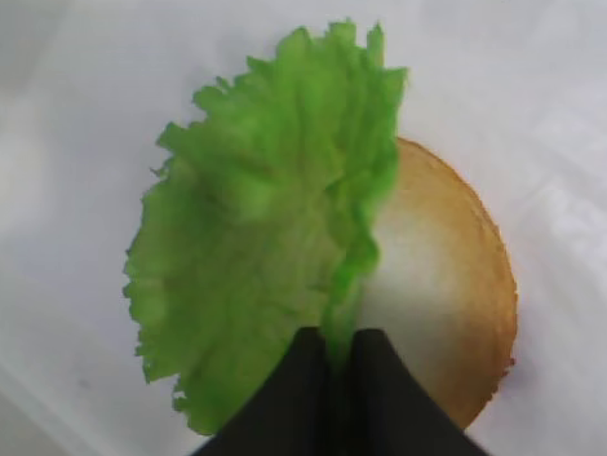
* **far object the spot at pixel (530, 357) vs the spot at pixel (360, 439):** the spot at pixel (530, 357)
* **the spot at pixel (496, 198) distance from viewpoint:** 17 cm
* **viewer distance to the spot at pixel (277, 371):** 10 cm
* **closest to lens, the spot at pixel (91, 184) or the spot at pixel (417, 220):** the spot at pixel (417, 220)
